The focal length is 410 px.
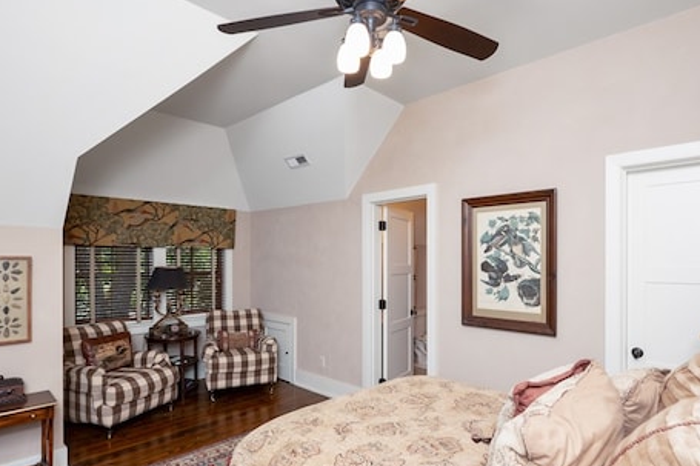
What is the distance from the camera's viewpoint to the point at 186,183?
4.68 metres

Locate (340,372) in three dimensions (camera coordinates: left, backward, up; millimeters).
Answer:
(87, -4178, -1468)

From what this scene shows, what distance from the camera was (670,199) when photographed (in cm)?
230

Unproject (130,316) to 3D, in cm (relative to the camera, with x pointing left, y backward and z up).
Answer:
(236, -450, -92)

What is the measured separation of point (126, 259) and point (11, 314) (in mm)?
1772

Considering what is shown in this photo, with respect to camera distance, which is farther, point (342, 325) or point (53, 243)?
point (342, 325)

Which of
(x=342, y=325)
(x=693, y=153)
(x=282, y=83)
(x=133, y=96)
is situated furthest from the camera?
(x=342, y=325)

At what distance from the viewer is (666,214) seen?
2298mm

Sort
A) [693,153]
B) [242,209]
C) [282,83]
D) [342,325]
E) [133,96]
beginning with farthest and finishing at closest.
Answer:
[242,209] > [342,325] > [282,83] > [133,96] > [693,153]

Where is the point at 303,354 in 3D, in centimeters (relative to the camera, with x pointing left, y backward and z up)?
(51, -459, -139)

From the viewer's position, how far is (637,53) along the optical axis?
241cm

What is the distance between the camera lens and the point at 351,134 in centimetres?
368

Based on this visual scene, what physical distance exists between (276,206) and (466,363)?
292 cm

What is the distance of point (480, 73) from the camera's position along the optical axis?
10.0 feet

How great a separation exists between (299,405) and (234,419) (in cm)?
65

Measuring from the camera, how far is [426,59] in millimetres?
2943

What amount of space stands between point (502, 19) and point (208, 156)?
3.32 metres

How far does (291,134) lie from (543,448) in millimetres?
3570

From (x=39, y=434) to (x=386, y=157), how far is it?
3.37m

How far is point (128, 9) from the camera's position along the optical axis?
2.32m

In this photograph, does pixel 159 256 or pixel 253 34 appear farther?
pixel 159 256

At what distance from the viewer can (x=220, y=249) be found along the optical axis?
5.23 meters

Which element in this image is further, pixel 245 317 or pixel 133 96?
pixel 245 317
